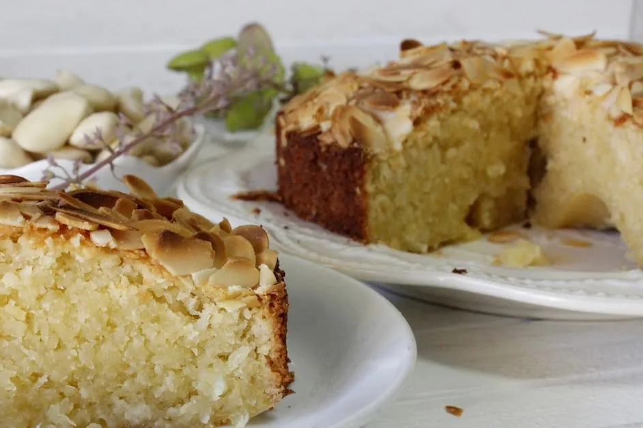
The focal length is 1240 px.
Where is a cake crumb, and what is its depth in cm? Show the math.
Location: (521, 255)
Edges: (492, 260), (545, 254)
Size in pixels = √((545 - 492)² + (260 - 254)²) = 53 px
Real size ≈ 1.7 cm
Depth = focal length · real size / size in pixels = 1240 · 1.7 / 53 = 39.8 cm
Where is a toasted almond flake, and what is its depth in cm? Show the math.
Location: (179, 253)
Edges: (142, 241), (213, 261)
Size in pixels = √((213 - 142)² + (261 - 241)²) = 74 px
Real size ≈ 1.9 cm
Depth = focal length · real size / size in pixels = 1240 · 1.9 / 74 = 31.8 cm
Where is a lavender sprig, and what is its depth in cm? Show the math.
Location: (188, 106)
Edges: (58, 186), (267, 58)
Size in pixels = √((267 - 58)² + (186 - 58)²) = 245 px
Real size ≈ 9.6 cm
Depth = focal length · real size / size in pixels = 1240 · 9.6 / 245 = 48.6 cm
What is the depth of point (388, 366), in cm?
31.7
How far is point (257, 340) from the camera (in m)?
0.320
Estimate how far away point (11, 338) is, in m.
0.322
